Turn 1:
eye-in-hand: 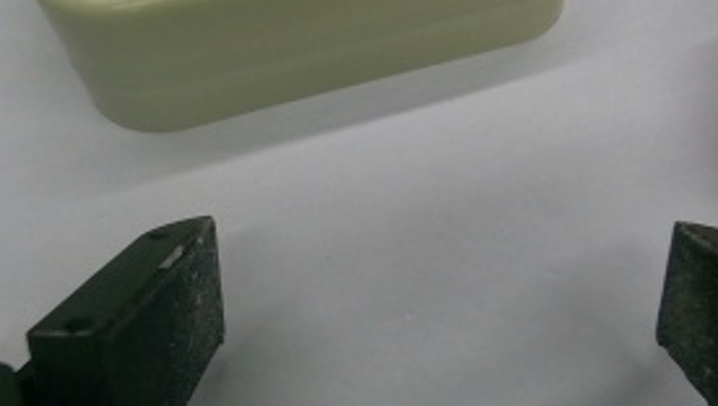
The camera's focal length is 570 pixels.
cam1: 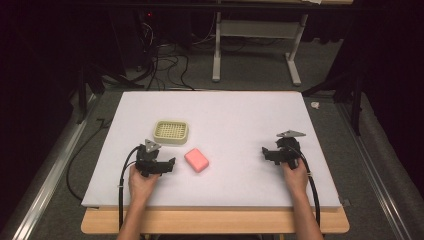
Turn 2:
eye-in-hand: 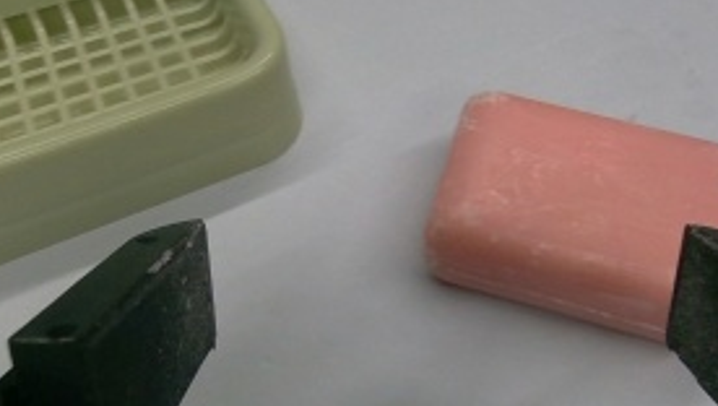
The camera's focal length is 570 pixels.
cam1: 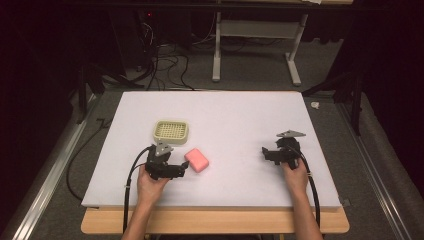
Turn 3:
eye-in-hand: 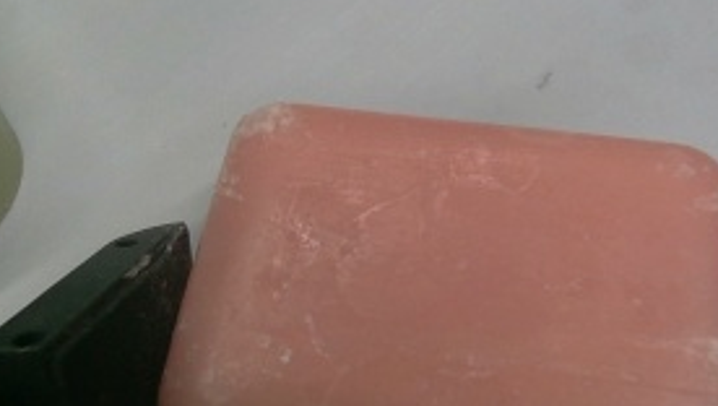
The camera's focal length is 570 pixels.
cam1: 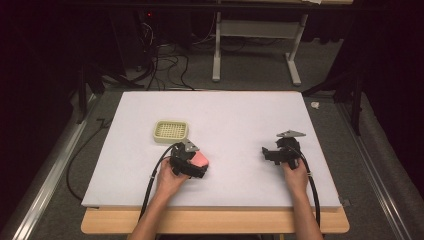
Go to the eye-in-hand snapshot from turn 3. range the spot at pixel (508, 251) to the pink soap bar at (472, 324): 1.0 centimeters.
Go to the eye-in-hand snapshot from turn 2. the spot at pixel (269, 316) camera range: 15.0 centimeters.
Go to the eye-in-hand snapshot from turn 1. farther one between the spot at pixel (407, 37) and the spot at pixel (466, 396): The spot at pixel (407, 37).
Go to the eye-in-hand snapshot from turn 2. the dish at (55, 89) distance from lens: 17.5 centimeters.
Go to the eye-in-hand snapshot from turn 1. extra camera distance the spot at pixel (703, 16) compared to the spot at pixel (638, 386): 4.7 centimeters.
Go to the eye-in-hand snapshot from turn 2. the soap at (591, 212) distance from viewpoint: 13.2 centimeters.
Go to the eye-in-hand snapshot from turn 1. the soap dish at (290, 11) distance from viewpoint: 11.6 centimeters.
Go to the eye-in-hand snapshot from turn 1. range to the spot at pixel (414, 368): 10.3 centimeters.
